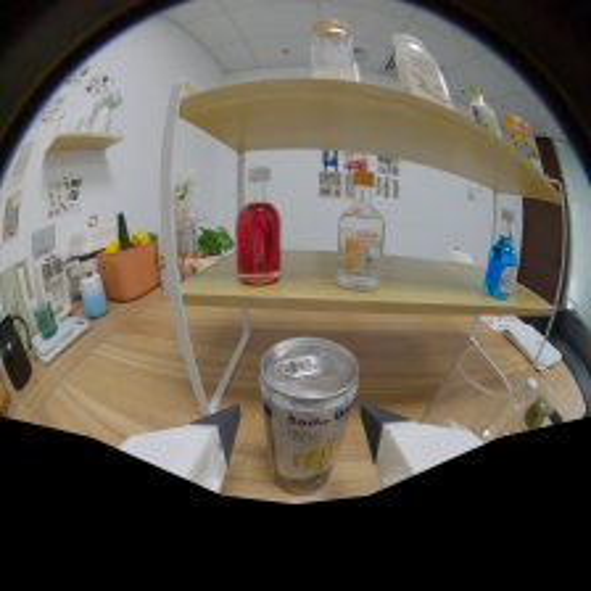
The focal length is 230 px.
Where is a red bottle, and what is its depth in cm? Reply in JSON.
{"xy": [259, 222], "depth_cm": 17.3}
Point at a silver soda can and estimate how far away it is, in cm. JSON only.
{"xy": [310, 386], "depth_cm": 10.3}
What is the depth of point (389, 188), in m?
1.70
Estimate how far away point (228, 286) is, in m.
0.19
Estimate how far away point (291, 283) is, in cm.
20.1
